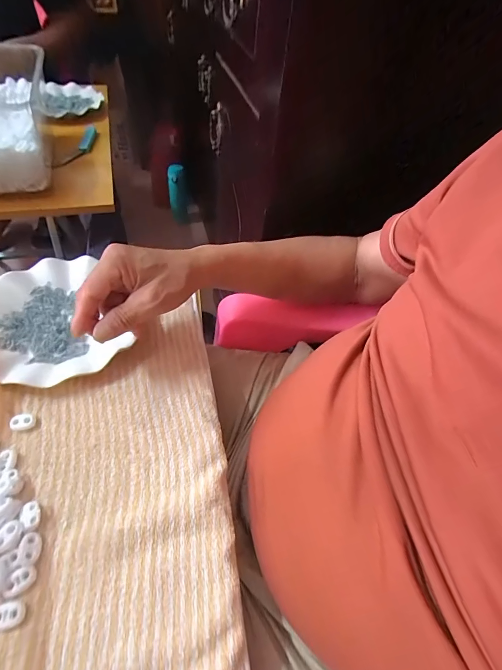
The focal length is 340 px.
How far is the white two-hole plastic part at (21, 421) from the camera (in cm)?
32.4
